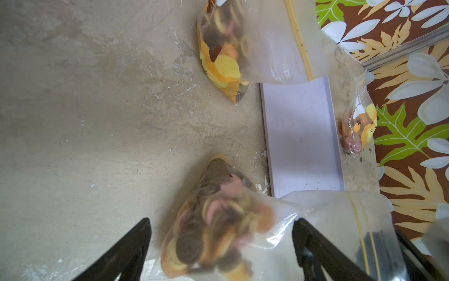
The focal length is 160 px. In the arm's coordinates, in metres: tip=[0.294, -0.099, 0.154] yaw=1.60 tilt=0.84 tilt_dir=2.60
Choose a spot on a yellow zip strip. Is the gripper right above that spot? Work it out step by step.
Yellow zip strip: pixel (304, 54)
Where the gripper would land: (170, 198)
Error right in the picture ≈ 0.075 m
Error up in the picture ≈ 0.130 m
Picture right, in the arm's axes = (cos(yaw), sin(yaw)) = (cos(1.60), sin(1.60)) = (-0.029, 1.000)
Picture up, in the arm's axes = (-sin(yaw), cos(yaw)) = (-1.000, -0.029)
Move = error right · picture right + error up · picture up = 0.075 · (-0.029, 1.000) + 0.130 · (-1.000, -0.029) = (-0.132, 0.071) m
Target = tip + move = (0.294, -0.099) + (-0.132, 0.071) = (0.162, -0.028) m
Distance to move = √((-0.132)² + 0.071²) = 0.150 m
Lined up (within 0.02 m)? 0.150 ≥ 0.02, so no
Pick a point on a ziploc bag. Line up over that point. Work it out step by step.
Ziploc bag: pixel (276, 57)
Where the gripper would land: (170, 198)
Error right in the picture ≈ 0.069 m
Error up in the picture ≈ 0.141 m
Picture right, in the arm's axes = (cos(yaw), sin(yaw)) = (cos(1.60), sin(1.60)) = (-0.029, 1.000)
Picture up, in the arm's axes = (-sin(yaw), cos(yaw)) = (-1.000, -0.029)
Move = error right · picture right + error up · picture up = 0.069 · (-0.029, 1.000) + 0.141 · (-1.000, -0.029) = (-0.143, 0.065) m
Target = tip + move = (0.294, -0.099) + (-0.143, 0.065) = (0.151, -0.034) m
Distance to move = √((-0.143)² + 0.065²) = 0.157 m
Lined up to begin with (within 0.02 m)? 0.157 ≥ 0.02, so no
